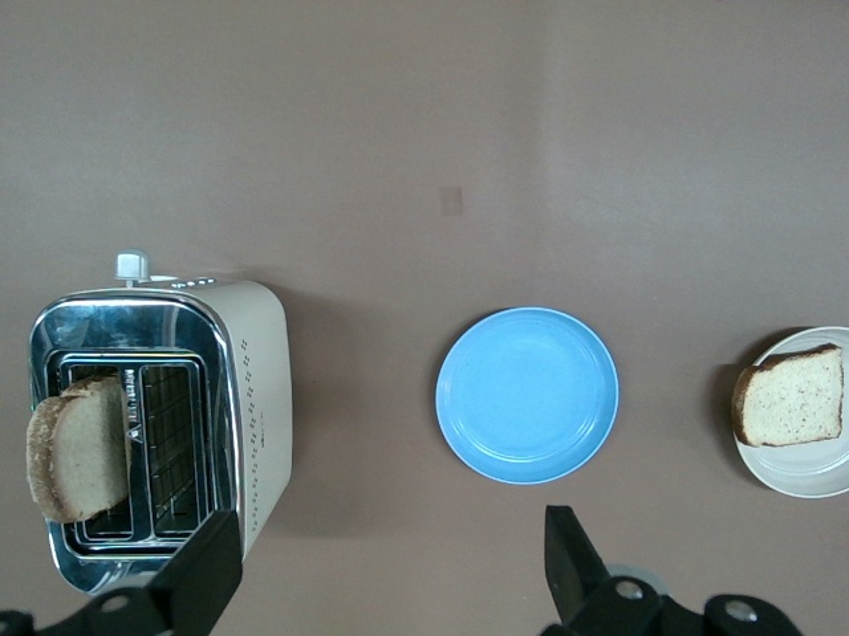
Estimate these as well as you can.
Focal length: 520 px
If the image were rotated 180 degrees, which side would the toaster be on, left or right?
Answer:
right
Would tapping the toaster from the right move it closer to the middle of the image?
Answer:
no
